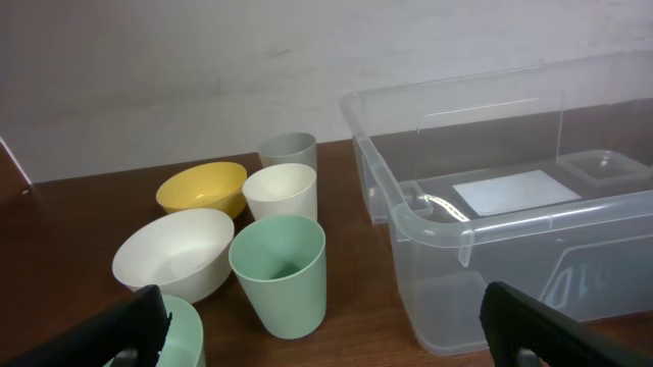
Q: If a perception system reported the green cup at (278, 258)'s side relative to the gripper in the camera view without error, which side would it report, left or right?
A: Left
Q: If the container at (515, 146) had to be moved to sit on the centre marker, should it go left or right?
A: Left
